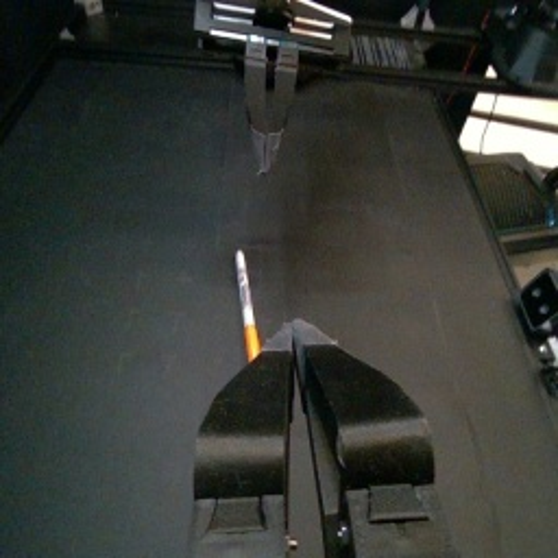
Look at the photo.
The pen @ x=247, y=301 — depth in inches? Leave out the unit. Answer: 16
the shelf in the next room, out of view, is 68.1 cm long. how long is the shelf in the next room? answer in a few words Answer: 68.1 cm
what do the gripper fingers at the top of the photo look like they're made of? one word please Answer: metal
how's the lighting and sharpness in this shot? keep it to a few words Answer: dim and a bit grainy
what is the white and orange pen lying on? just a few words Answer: the dark table surface
If I'm looking through this camera, how far away is the spot at pixel x=142, y=306 in inches? Leave out the unit. Answer: 16
